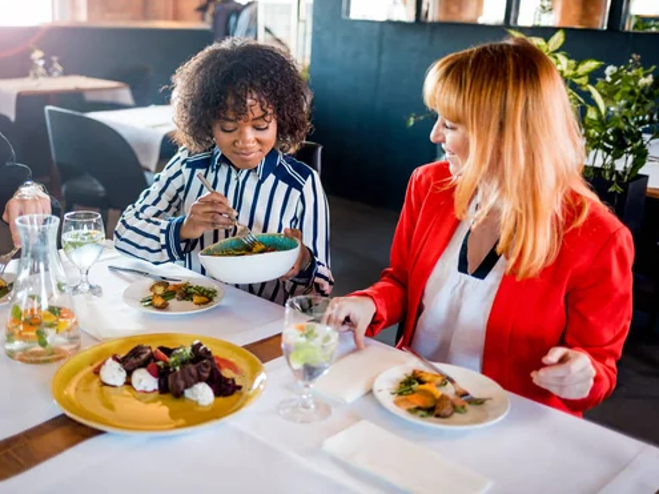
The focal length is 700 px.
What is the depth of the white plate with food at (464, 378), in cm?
100.2
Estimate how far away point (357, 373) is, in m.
1.085
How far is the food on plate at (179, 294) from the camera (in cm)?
140.0
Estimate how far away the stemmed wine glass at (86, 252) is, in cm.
139.1
